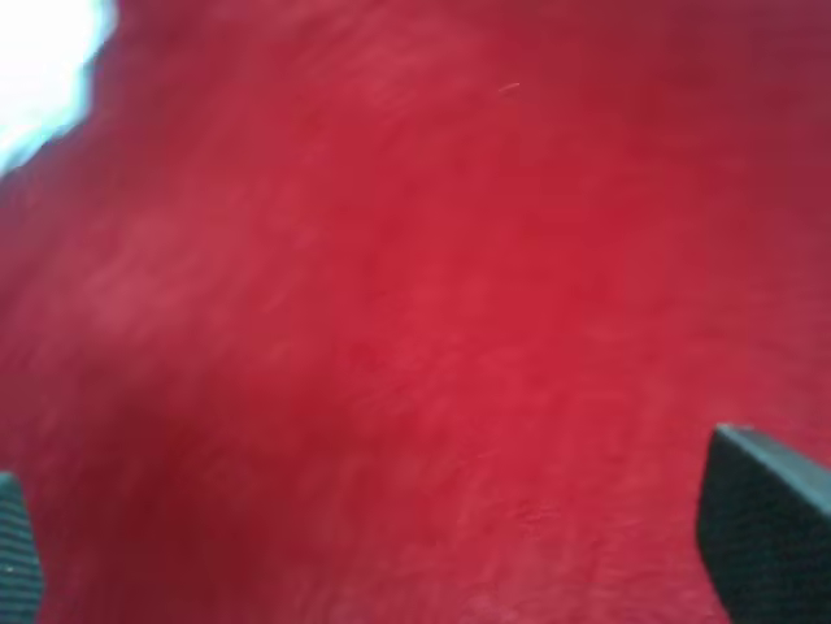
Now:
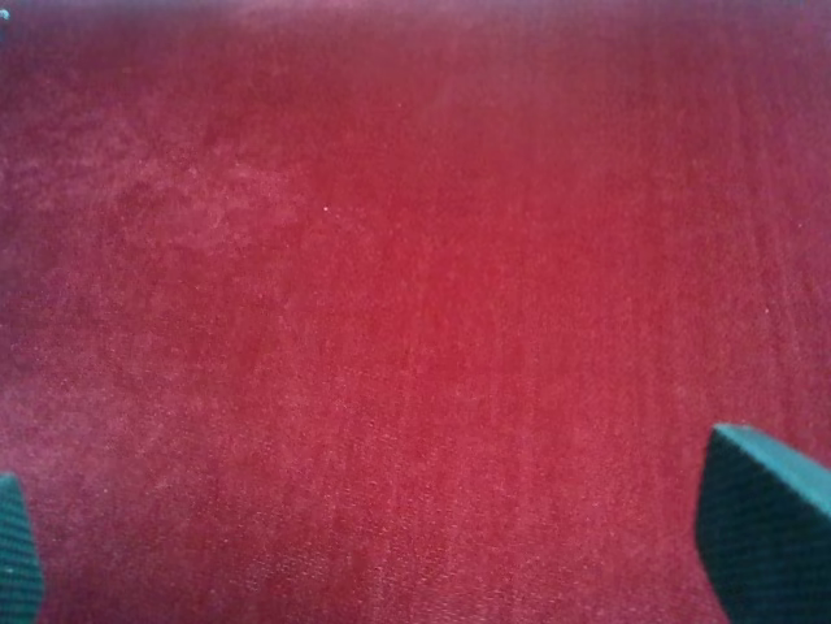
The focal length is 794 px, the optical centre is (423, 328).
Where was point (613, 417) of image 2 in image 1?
[777, 392]
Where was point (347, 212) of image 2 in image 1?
[538, 91]
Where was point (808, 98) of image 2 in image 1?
out of view
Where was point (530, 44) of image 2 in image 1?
out of view
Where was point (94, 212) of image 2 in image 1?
[275, 30]
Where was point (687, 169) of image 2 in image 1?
out of view
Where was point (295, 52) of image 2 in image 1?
out of view
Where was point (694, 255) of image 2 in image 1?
out of view
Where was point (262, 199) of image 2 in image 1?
[451, 55]
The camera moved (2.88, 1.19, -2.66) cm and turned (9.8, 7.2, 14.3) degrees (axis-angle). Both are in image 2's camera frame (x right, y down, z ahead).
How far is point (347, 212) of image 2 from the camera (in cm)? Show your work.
In image 1: (538, 91)
Lens distortion: small
Corrected for the turn = (538, 91) rotated by (-9.8, -7.2, -14.3) degrees = (393, 225)
Shift in x = 393 - 347 = 46 px
Pixels from centre = 393 - 423 = -30 px
Depth = (focal length * move right - pixels from centre * move ahead) / shift = (794 * 2.88 - (-30) * (-2.66)) / 46 = (2286.72 - 79.8) / 46 = 2206.92 / 46 = 48.0 cm
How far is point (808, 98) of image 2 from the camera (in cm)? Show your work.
In image 1: out of view, so can't triangulate
Depth ~ 52.7 cm
